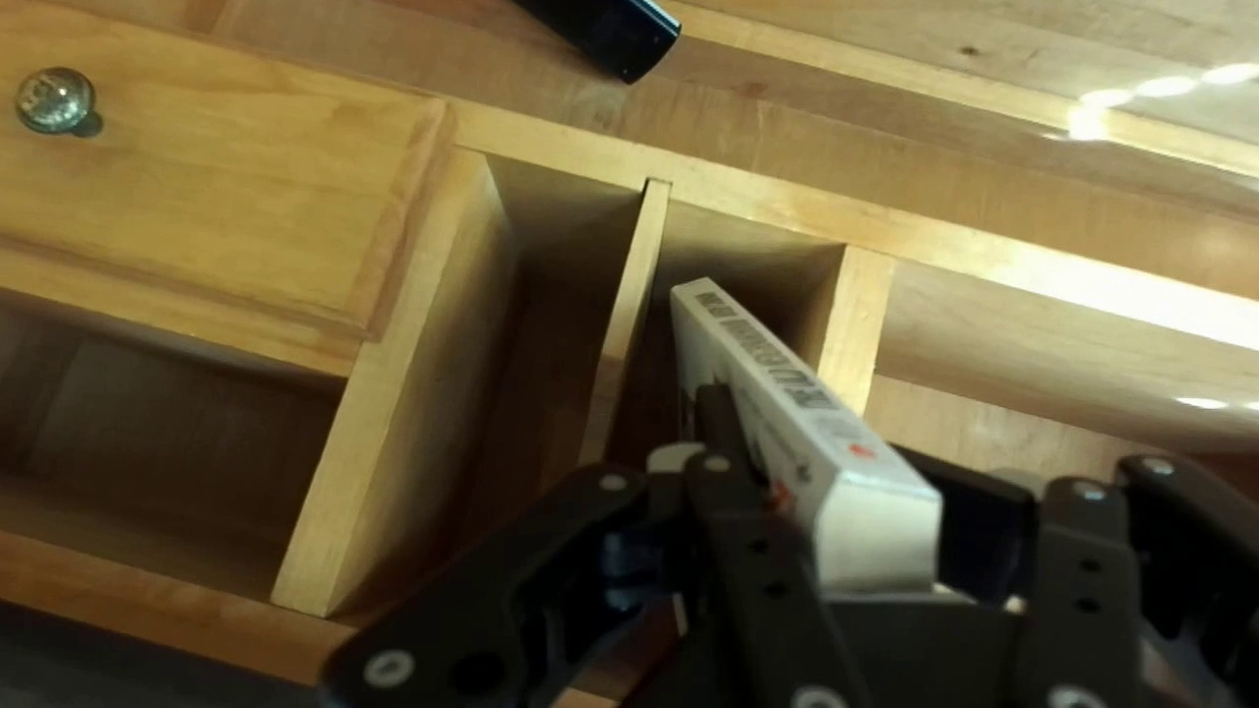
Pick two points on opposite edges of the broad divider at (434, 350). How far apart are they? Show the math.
Actual span ≈ 15.8 cm
Edge pixels: (335, 614), (496, 187)
Apparent span = √((496 − 335)² + (614 − 187)²) = 456 px
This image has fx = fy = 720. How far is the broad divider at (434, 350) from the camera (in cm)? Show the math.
Depth = focal length × actual span ÷ apparent span = 720 × 15.8 ÷ 456 = 24.9 cm
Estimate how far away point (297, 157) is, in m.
0.23
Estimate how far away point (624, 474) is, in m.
0.12
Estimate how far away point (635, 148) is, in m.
0.25
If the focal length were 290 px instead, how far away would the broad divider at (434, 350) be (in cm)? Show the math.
Depth = focal length × actual span ÷ apparent span = 290 × 15.8 ÷ 456 = 10.0 cm
